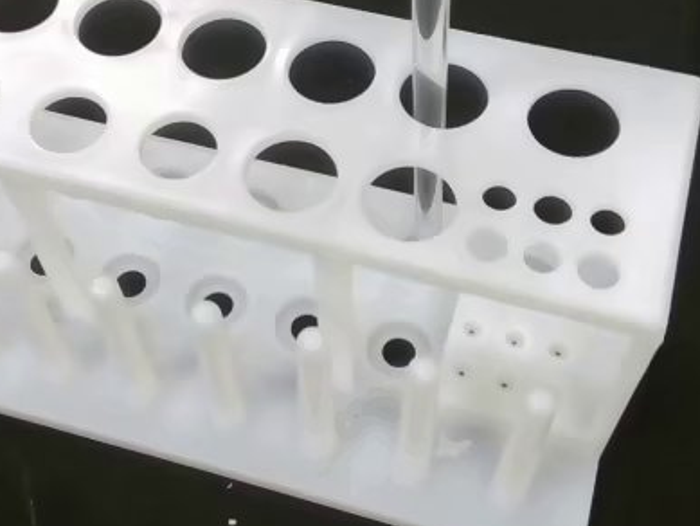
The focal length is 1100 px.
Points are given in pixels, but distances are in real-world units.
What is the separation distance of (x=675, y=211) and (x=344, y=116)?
7.8 cm

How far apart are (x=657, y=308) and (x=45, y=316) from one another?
0.519ft

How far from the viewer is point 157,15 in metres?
0.287

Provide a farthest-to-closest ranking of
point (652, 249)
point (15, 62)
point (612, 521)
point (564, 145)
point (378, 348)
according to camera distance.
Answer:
point (564, 145) > point (378, 348) > point (612, 521) > point (15, 62) > point (652, 249)

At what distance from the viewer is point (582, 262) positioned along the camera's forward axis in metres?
0.242

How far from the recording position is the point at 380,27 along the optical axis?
0.276 m

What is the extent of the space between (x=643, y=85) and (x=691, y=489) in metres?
0.117

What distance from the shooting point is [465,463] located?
30.7cm

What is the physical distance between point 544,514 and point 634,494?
28mm

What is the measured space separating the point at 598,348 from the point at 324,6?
0.115 metres

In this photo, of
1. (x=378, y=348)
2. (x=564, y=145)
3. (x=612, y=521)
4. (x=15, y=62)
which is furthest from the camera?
(x=564, y=145)

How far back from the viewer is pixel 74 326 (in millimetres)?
317

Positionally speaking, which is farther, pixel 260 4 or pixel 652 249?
pixel 260 4

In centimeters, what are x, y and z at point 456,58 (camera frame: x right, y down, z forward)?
(2.6, -5.1, 27.1)

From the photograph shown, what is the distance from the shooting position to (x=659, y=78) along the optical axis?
0.874 feet

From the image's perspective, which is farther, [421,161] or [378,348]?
[378,348]

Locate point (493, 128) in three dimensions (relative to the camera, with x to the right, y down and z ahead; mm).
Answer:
(34, -32, 259)

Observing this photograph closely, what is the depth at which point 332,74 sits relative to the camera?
1.246 ft

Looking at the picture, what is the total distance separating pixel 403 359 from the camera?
1.081ft

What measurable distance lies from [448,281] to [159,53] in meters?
0.095

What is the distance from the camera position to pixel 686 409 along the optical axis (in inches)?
12.73

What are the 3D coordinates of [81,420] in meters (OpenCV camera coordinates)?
(-0.077, 0.046, 0.316)

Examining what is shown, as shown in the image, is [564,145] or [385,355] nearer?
[385,355]
